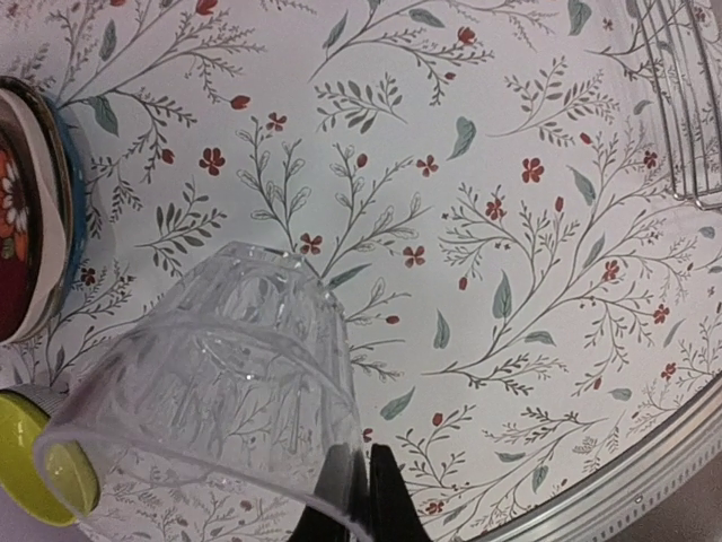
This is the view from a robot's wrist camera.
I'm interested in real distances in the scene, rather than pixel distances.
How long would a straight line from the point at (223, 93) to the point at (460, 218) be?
They're about 16.2 cm apart.
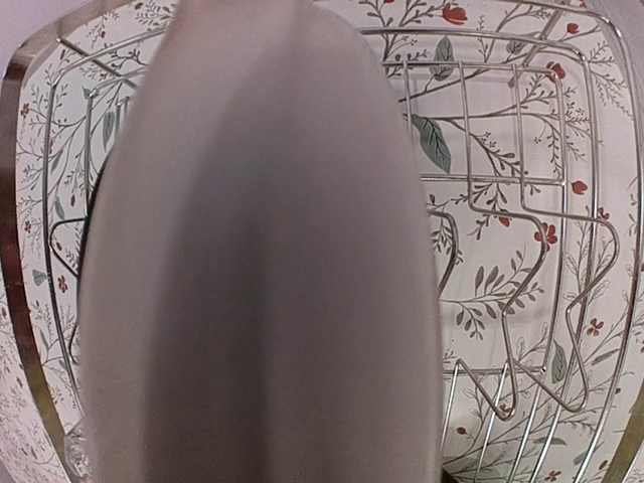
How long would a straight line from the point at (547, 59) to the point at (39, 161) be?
They're about 43.2 cm apart.
